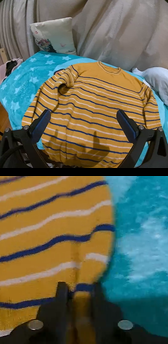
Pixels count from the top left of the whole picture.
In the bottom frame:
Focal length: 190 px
the depth at the sweater located at 25,196 in millimetres? Roughly is fine. Don't use digits.

One hundred sixty-seven millimetres.

Say the depth of the point at 144,258. Answer in millimetres. Roughly is fine. Don't use digits.

One hundred forty-eight millimetres.

Checking: how far is the point at 15,177 from my camera right now in millimetres? Roughly is fine. Don't use digits.

One hundred seventy-three millimetres.

Let me know the depth of the point at 166,293. Answer in millimetres. Roughly is fine. Don't use digits.

One hundred thirty-eight millimetres.

